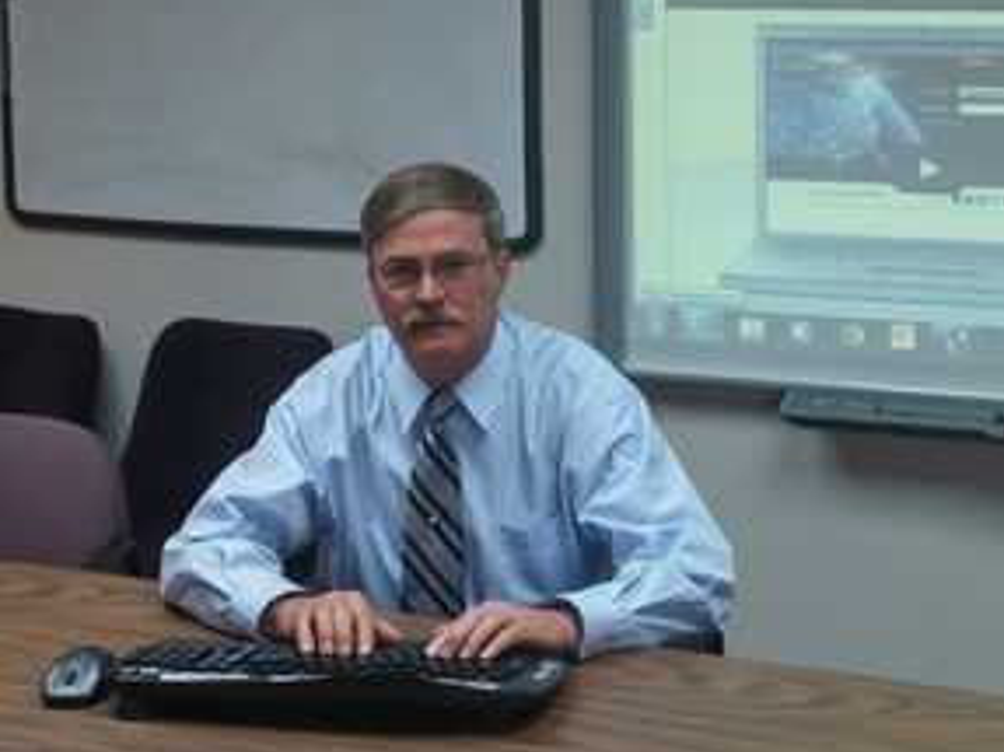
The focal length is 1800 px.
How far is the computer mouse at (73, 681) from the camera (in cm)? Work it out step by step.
Endpoints: (40, 676), (112, 676)
Real size ~ 6.9 cm
Size in pixels = 112 - 40 = 72 px
Depth = focal length * real size / size in pixels = 1800 * 6.9 / 72 = 172.5 cm
